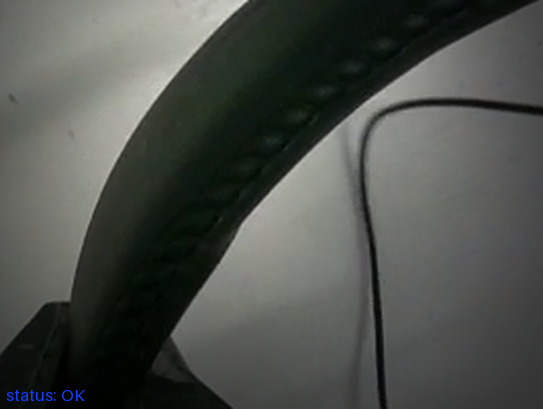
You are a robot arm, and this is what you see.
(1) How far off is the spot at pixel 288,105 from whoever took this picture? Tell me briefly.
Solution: Somewhere near 3.8 inches.
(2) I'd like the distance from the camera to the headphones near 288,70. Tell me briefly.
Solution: 3.8 inches or so.
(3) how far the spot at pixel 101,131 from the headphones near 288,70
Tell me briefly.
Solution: 9.9 inches
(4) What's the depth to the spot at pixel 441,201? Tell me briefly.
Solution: 14.7 inches.
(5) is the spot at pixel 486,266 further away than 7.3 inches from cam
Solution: yes
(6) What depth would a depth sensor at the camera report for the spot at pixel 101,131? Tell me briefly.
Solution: 13.2 inches or so.
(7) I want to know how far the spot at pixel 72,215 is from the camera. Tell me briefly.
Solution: Looks like 13.3 inches.
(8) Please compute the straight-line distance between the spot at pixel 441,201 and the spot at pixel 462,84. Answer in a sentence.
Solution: That's roughly 2.0 inches.
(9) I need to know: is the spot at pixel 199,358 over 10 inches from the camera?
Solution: yes
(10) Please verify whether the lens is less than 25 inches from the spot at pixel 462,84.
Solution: yes
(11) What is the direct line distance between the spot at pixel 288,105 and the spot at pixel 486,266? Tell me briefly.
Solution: 12.0 inches
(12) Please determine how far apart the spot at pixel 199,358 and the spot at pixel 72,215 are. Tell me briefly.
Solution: Somewhere around 3.4 inches.
